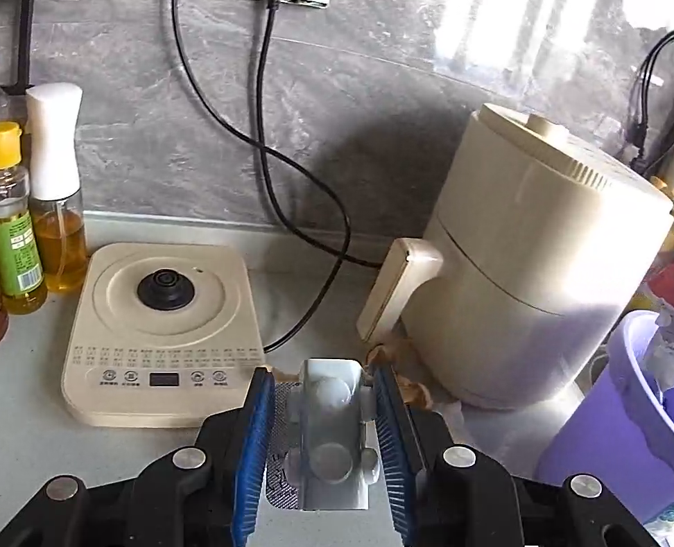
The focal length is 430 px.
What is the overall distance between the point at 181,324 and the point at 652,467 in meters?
0.389

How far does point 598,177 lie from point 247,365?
31.1 centimetres

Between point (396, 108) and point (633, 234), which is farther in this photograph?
point (396, 108)

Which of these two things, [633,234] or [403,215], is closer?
[633,234]

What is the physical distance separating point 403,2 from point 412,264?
26.3 cm

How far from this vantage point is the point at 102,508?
6.4 cm

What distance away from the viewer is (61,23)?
0.291m

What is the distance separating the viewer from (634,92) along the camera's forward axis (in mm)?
471

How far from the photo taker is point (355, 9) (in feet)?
1.175

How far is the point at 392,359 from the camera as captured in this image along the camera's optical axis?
0.391 m

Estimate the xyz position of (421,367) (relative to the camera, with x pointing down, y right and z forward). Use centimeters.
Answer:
(9.6, 8.6, 42.2)

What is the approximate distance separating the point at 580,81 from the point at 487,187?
0.285 m

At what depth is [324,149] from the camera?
17.49 inches

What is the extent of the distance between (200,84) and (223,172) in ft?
0.328

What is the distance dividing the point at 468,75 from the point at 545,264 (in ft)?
0.803

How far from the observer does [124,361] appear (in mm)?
307

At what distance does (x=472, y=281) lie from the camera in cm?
35.3

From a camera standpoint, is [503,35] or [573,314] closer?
[573,314]

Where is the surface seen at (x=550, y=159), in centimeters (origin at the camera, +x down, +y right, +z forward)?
(-8.4, 15.9, 28.2)

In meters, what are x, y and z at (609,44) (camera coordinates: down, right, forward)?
(-0.302, 0.367, 0.421)

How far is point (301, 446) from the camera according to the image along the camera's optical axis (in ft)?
0.353

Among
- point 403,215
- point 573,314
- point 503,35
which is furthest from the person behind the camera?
point 403,215

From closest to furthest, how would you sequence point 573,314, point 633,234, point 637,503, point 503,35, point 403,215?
1. point 637,503
2. point 633,234
3. point 573,314
4. point 503,35
5. point 403,215
